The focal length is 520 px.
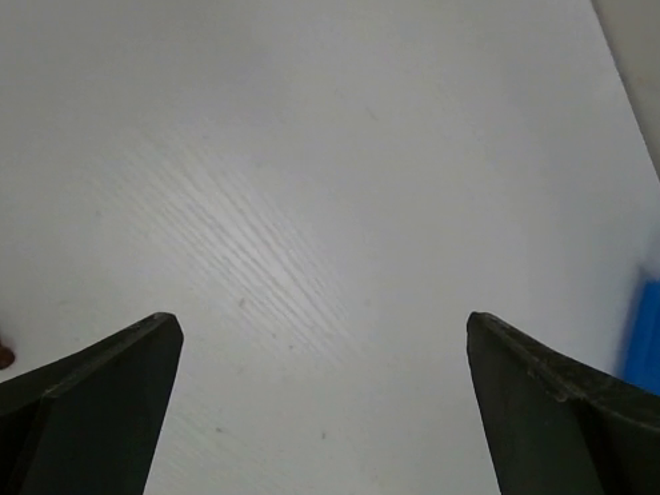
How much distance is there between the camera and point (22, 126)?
233 millimetres

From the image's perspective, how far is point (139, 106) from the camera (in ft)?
0.853

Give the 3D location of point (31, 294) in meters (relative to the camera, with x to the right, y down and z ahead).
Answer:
(-0.136, 0.021, 0.238)

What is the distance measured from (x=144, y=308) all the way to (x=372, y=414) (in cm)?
17.2

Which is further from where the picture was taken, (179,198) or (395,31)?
(395,31)

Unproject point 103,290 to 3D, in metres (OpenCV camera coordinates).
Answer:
(-0.110, 0.021, 0.254)

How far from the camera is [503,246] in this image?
1.374 feet

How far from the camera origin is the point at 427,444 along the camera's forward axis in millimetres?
383

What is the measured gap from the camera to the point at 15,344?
0.770 feet

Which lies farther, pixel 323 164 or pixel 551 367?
pixel 323 164

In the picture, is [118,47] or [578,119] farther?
[578,119]

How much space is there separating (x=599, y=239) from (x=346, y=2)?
13.34 inches

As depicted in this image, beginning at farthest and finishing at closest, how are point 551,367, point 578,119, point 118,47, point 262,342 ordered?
point 578,119 > point 262,342 > point 118,47 > point 551,367

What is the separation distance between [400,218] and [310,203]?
0.073 meters

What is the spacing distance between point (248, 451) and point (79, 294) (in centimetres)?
13.2

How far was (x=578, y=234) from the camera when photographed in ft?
1.569

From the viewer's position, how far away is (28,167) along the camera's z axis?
0.771 ft

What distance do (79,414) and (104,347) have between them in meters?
0.021

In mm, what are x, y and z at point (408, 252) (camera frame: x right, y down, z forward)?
(55, 4, 363)

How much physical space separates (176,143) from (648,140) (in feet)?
1.662

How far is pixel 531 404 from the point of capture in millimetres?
97

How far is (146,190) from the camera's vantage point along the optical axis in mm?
264

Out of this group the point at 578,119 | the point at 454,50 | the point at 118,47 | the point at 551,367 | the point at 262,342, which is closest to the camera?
the point at 551,367
